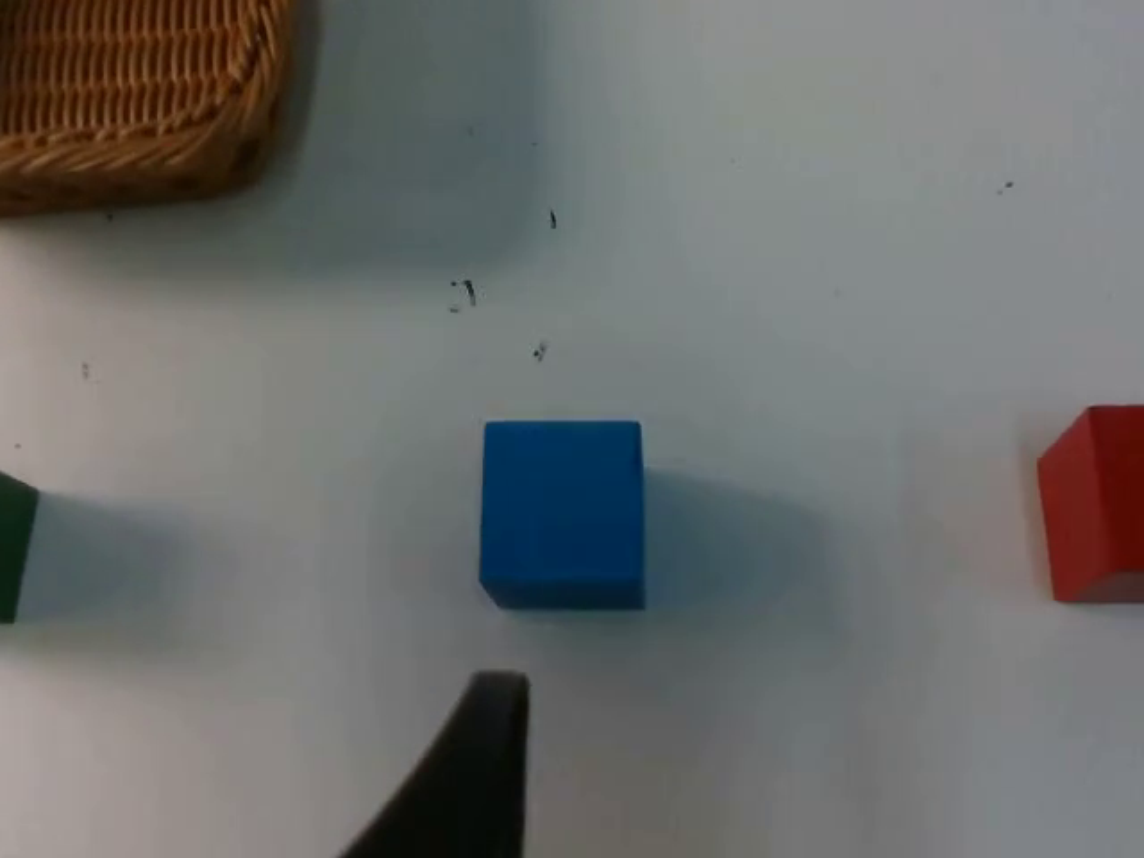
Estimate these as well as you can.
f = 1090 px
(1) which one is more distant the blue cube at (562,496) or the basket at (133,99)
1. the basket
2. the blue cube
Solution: 1. the basket
